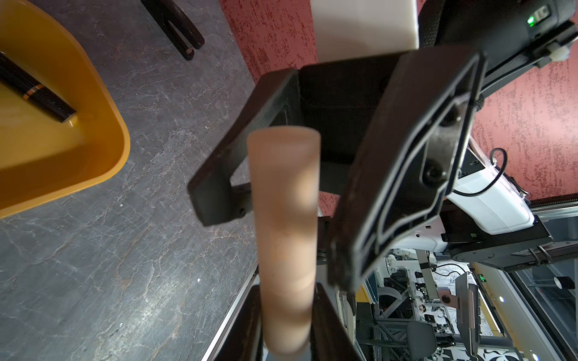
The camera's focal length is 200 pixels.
point (x=323, y=305) or point (x=68, y=129) nearer to camera
Answer:
Point (x=323, y=305) is closer.
Is point (x=149, y=16) farther from the camera than point (x=220, y=34), or is it the other way around?
Answer:
Point (x=220, y=34), by depth.
Need depth of point (x=272, y=297) from the camera.
Answer:
Approximately 0.071 meters.
Please give distance of point (x=68, y=129) from point (x=80, y=297).
Answer:
Close to 0.169 meters.
I'm wondering how far point (x=323, y=305) is from point (x=111, y=184).
Answer:
About 0.293 meters, straight-line.
